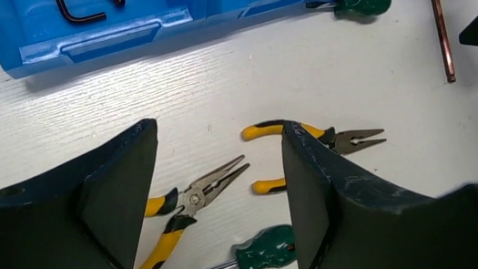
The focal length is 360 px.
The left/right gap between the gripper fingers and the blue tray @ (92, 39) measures 3.8 inches left.
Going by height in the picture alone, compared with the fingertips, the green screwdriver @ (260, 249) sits lower.
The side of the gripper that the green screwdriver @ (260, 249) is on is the right.
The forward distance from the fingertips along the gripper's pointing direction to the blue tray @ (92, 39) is 4.3 inches.
